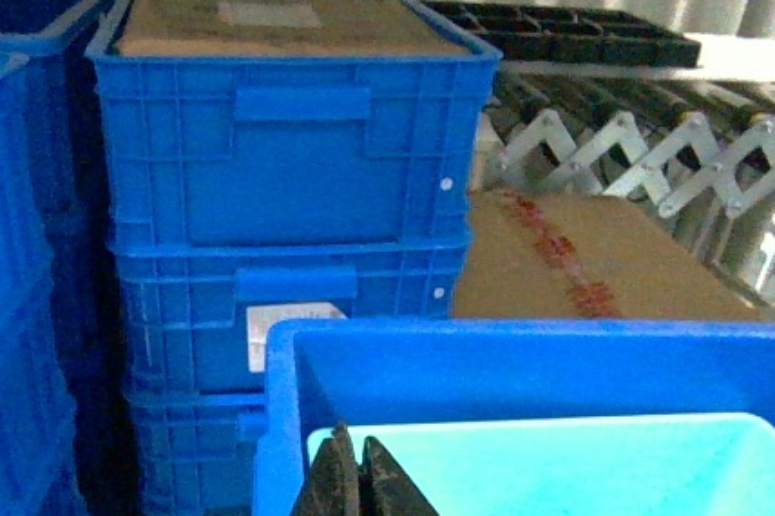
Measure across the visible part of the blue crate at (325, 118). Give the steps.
True span ~ 29.7 cm
Opposite edges: (104, 124), (478, 114)
Apparent span = sqrt((478 - 104)**2 + (124 - 114)**2) = 374 px
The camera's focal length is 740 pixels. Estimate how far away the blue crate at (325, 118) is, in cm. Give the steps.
Depth = focal length * true span / apparent span = 740 * 29.7 / 374 = 58.8 cm
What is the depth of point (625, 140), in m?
1.085
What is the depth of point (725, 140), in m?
1.100
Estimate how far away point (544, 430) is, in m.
0.493
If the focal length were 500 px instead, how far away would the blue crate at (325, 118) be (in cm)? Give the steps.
Depth = focal length * true span / apparent span = 500 * 29.7 / 374 = 39.7 cm
